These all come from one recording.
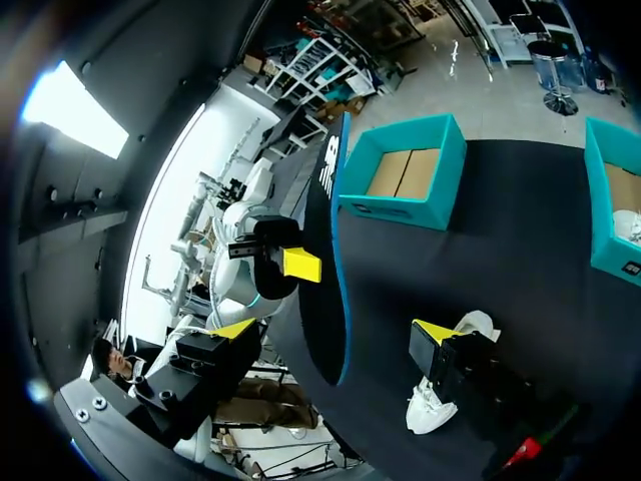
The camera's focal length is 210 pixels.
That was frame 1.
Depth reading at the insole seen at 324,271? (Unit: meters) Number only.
0.17
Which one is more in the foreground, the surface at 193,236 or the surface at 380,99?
surface at 380,99
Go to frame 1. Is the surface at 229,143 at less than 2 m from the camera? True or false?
false
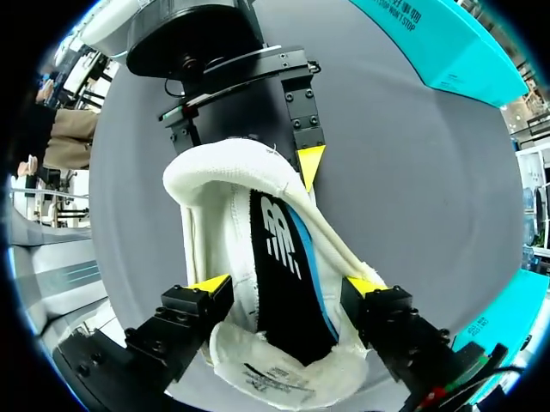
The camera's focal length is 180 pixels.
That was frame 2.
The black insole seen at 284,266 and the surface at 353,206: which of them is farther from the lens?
surface at 353,206
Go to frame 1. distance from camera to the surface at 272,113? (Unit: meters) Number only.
3.80
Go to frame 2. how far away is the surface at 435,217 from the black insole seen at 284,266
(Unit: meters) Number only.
0.18
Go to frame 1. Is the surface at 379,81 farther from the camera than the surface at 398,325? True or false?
true
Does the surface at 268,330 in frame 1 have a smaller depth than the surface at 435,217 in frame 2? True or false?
false
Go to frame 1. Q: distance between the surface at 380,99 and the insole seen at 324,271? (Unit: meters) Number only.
3.48
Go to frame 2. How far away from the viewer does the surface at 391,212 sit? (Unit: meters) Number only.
0.16
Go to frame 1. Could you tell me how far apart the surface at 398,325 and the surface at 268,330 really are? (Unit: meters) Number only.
0.69
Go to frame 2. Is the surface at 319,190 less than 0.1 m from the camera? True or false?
false
